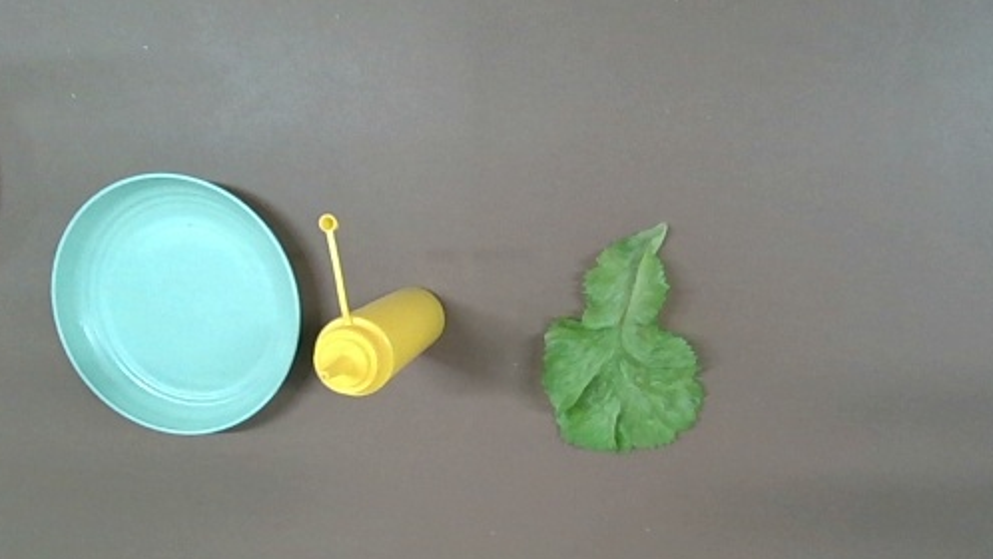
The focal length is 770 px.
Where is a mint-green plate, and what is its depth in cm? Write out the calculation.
Pixel: (172, 288)
Opposite edges: (83, 211), (270, 398)
Span in pixels = √((270 − 83)² + (398 − 211)²) = 264 px
Actual span ≈ 19.8 cm
Distance from the camera = focal length × actual span ÷ span in pixels = 770 × 19.8 ÷ 264 = 57.8 cm
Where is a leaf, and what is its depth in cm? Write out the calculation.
Pixel: (619, 376)
Opposite edges: (596, 265), (638, 448)
Span in pixels = √((638 − 596)² + (448 − 265)²) = 188 px
Actual span ≈ 14.1 cm
Distance from the camera = focal length × actual span ÷ span in pixels = 770 × 14.1 ÷ 188 = 57.8 cm
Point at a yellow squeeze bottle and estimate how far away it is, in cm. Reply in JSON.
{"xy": [375, 338], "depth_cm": 44.6}
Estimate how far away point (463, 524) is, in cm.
61.4
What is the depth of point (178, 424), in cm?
60.1
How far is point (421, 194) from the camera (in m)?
0.565
